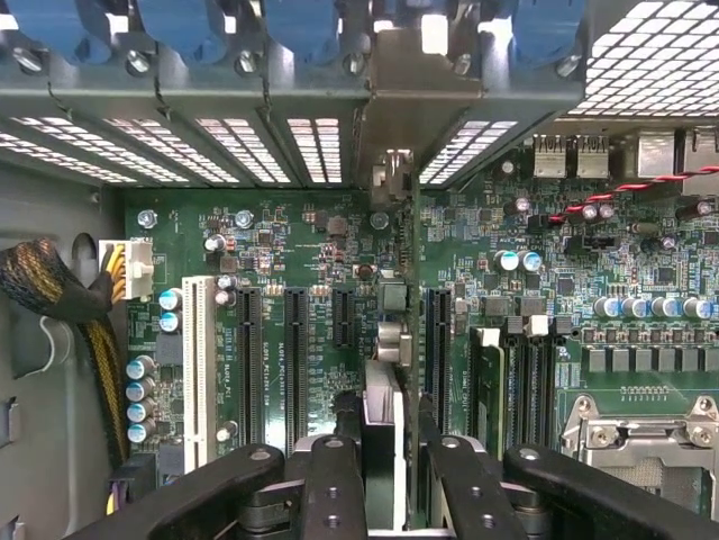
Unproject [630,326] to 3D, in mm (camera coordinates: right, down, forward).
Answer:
(122, 23, 197)

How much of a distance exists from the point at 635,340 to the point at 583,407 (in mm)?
38

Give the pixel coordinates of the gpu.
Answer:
(390,321)

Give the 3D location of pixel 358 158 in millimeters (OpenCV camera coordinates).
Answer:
(0, -35, 131)

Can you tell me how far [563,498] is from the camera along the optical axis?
91 mm

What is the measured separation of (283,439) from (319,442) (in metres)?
0.093

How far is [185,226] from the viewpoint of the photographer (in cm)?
19.1

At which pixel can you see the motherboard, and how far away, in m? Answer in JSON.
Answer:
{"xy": [282, 241], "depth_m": 0.192}

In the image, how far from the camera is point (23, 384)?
14.1cm

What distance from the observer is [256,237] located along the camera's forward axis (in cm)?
19.2

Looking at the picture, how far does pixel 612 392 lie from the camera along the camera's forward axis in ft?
0.648

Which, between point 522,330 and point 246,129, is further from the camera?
point 522,330

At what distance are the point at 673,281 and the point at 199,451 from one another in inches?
8.62

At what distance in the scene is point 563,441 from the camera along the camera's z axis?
19.6 cm

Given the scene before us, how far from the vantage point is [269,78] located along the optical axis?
0.083 meters

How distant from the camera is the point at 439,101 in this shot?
0.287 ft

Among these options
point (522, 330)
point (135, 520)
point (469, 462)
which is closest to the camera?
point (135, 520)

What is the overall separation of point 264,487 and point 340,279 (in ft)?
0.357
